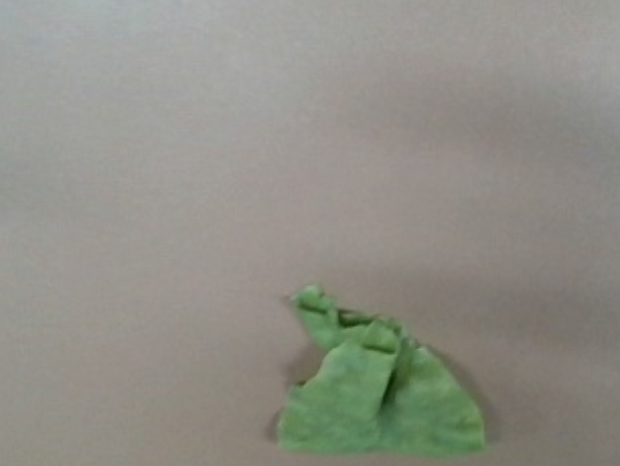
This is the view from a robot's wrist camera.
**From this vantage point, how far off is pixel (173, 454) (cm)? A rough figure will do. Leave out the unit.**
46

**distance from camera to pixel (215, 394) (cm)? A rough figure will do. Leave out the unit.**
45

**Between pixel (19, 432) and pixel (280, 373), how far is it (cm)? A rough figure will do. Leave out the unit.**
15

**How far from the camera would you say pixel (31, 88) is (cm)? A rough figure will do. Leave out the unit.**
41

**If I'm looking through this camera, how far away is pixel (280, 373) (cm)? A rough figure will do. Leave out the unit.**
44

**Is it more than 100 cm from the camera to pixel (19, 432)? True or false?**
false

